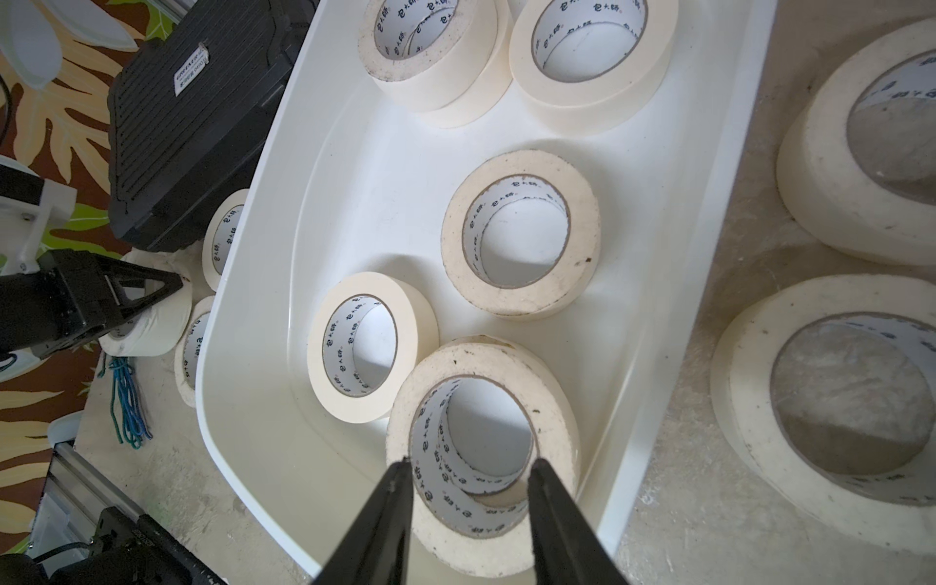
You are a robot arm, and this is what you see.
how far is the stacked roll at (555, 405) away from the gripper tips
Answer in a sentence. The distance from the fingertips to the stacked roll at (555, 405) is 90 mm.
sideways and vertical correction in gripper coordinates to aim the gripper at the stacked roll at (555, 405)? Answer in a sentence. To center the stacked roll at (555, 405) on the tool axis, the gripper moves 46 mm to the right and 39 mm down.
